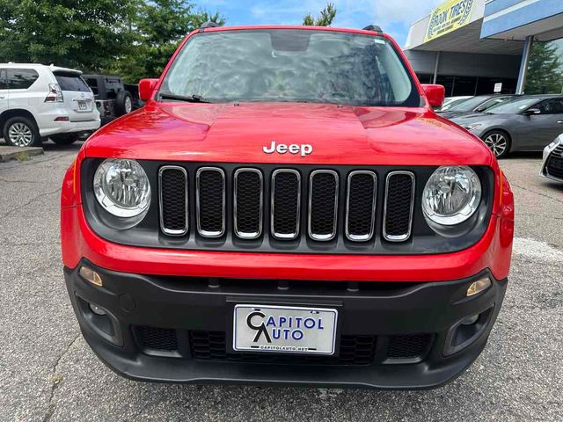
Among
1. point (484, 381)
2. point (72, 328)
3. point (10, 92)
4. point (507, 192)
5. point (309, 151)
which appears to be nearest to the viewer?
point (309, 151)

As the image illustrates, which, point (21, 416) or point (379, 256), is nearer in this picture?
point (379, 256)

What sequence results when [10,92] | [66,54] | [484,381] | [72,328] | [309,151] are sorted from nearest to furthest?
[309,151], [484,381], [72,328], [10,92], [66,54]

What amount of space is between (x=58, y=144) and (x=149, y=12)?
15.8 meters

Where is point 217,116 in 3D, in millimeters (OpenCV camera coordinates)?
(-275, -408, 1850)

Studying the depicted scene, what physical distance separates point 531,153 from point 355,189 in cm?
1129

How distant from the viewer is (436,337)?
5.04ft

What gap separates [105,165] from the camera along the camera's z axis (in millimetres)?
1553

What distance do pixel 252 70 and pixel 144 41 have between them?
2156 centimetres

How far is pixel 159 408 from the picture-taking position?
1866mm

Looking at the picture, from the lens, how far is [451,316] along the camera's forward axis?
4.91ft

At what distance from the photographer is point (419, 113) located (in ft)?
7.07

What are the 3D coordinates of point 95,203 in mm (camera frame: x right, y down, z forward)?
(-678, -27, 1562)

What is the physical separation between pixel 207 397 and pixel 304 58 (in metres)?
1.98

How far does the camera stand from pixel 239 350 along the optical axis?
4.97 ft

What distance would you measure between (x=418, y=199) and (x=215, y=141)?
741 millimetres

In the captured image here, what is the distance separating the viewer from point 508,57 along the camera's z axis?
26953 millimetres

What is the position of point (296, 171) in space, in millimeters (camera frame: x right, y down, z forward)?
(49, -133, 1458)

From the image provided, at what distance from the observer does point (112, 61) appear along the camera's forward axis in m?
18.1

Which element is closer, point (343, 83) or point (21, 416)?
point (21, 416)

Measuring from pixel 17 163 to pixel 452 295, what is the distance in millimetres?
8836

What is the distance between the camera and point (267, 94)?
2402 millimetres

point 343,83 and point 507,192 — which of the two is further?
point 343,83
